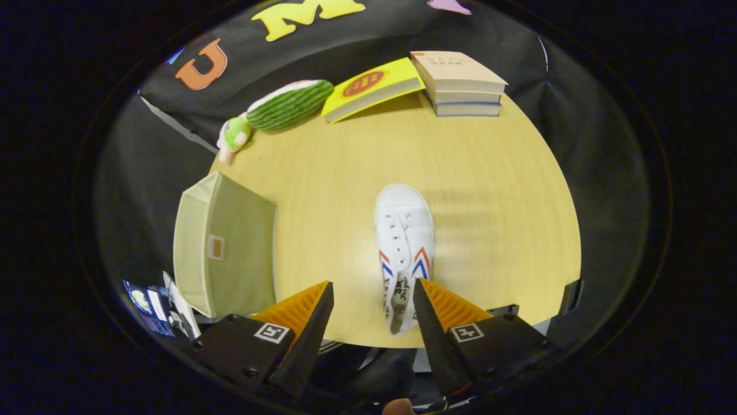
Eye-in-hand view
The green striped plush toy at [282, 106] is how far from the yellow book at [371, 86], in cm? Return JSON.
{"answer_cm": 24}
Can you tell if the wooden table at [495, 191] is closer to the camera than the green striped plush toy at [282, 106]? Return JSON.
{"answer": true}
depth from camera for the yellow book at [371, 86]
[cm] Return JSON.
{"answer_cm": 34}
